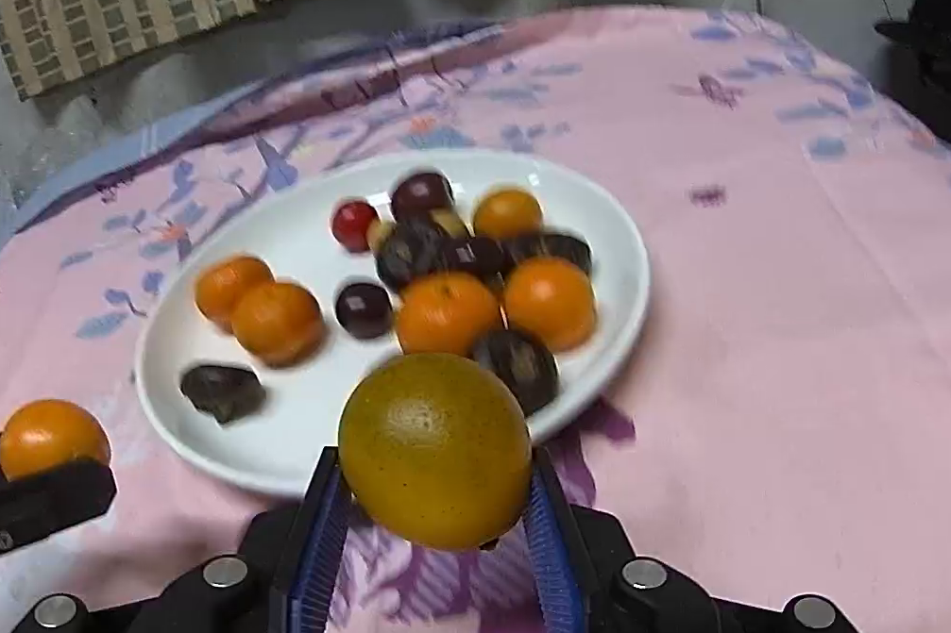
Estimate the width of the yellow-green round fruit located at 435,451: is it below 90 millimeters?
A: Yes
B: No
A
To place the small orange located at 546,298 at the white plate located at 268,451, which direction across the image would it travel, left or right?
A: right
B: left
B
Versus the yellow-green round fruit located at 435,451, is the white plate located at 268,451 further right or further left in the image?
A: left
B: right
A
Suppose the white plate located at 268,451 doesn't move. Would the yellow-green round fruit located at 435,451 have to travel farther from the camera or closer to the camera to reach it?
A: farther
B: closer
A
With the camera as the reference point, is the small orange located at 546,298 closer or farther than the yellow-green round fruit located at 435,451?
A: farther
B: closer
A
Down or up in the picture: which way must the white plate located at 268,451 go to end up at the small orange located at 546,298?
A: down
B: up
B
